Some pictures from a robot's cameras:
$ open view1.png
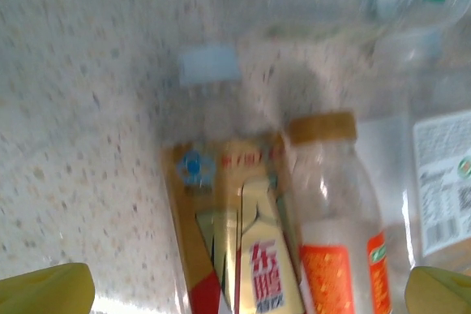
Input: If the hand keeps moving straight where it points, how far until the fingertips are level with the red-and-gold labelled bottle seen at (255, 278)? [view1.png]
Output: 3.4 cm
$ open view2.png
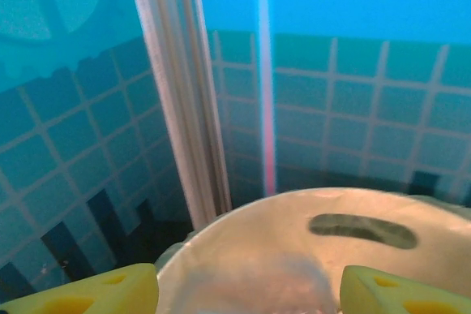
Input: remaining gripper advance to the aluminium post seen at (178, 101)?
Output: 24.5 cm
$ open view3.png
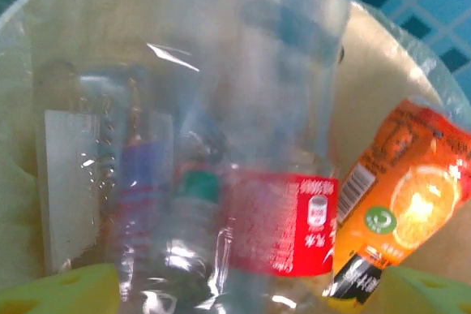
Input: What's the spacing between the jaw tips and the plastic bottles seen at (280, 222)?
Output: 4.8 cm
